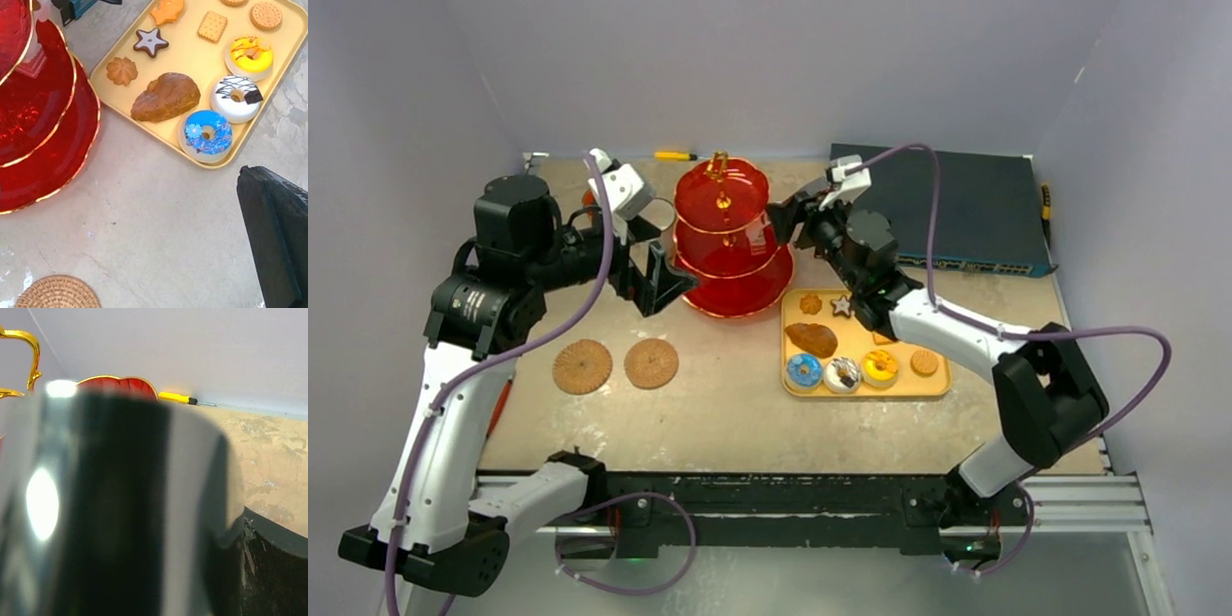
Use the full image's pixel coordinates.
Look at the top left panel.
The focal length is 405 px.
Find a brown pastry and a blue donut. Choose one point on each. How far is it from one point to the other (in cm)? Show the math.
Brown pastry: at (167, 97), depth ≈ 53.5 cm
Blue donut: at (206, 132), depth ≈ 51.8 cm
Difference in the image plane ≈ 6.8 cm
Depth difference = 53.5 - 51.8 = 1.7 cm
Straight-line distance = √(difference in the image plane² + depth difference²) = √(6.8² + 1.7²) = 7.0 cm
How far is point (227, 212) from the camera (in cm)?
50.4
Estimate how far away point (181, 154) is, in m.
0.521
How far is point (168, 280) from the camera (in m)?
0.469
